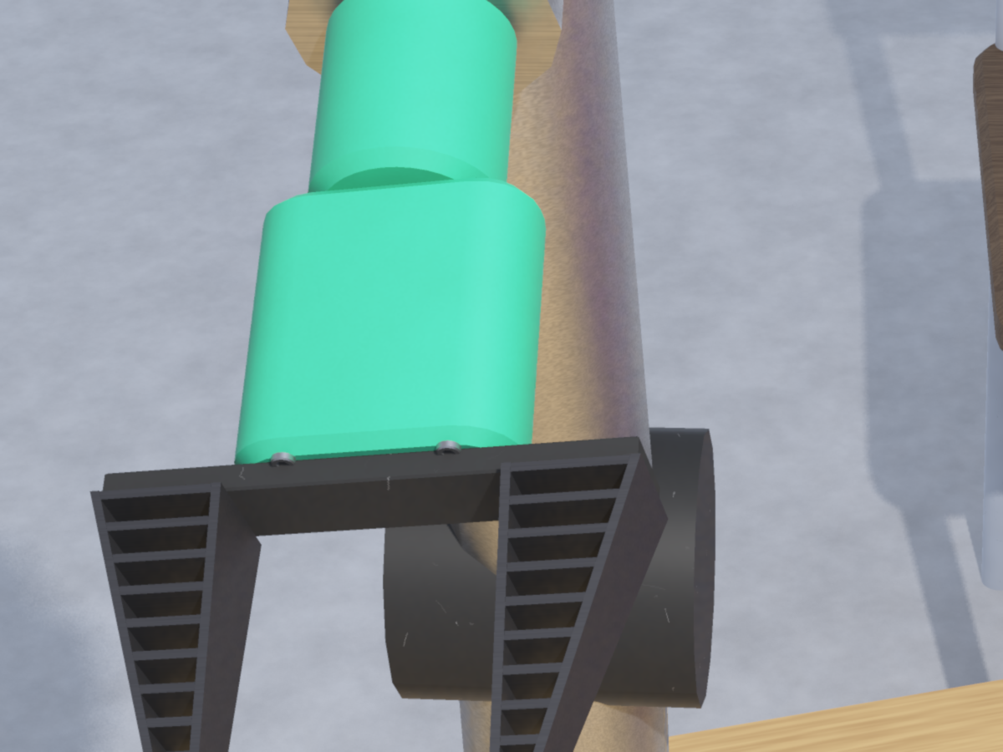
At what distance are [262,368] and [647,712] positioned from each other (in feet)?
0.97

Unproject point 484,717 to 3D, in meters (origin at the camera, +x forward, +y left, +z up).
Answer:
(0.897, 0.005, -0.097)

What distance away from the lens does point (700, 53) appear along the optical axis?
326.7cm

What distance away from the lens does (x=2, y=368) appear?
2809 mm

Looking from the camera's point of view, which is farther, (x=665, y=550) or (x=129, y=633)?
(x=665, y=550)

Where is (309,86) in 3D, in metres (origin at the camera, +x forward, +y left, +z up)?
(3.256, 0.198, 0.299)

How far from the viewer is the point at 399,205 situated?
0.65 metres

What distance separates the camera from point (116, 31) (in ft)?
11.15

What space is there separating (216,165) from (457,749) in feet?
3.21

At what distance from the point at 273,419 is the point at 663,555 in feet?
0.80

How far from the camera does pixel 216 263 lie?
2949 mm

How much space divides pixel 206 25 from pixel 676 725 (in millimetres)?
1332

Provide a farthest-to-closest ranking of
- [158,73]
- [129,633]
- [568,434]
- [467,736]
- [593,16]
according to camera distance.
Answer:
[158,73]
[467,736]
[568,434]
[593,16]
[129,633]

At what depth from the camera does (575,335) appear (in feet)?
2.58

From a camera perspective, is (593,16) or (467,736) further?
(467,736)

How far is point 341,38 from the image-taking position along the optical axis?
66.9 centimetres

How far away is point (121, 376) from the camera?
278.5 centimetres

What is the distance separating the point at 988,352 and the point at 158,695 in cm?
178.2

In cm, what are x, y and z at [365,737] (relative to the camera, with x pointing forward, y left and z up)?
(232.5, 10.0, -26.7)

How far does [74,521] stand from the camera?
2.59m

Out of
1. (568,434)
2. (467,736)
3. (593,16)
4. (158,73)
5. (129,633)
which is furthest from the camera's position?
(158,73)

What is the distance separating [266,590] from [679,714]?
368mm
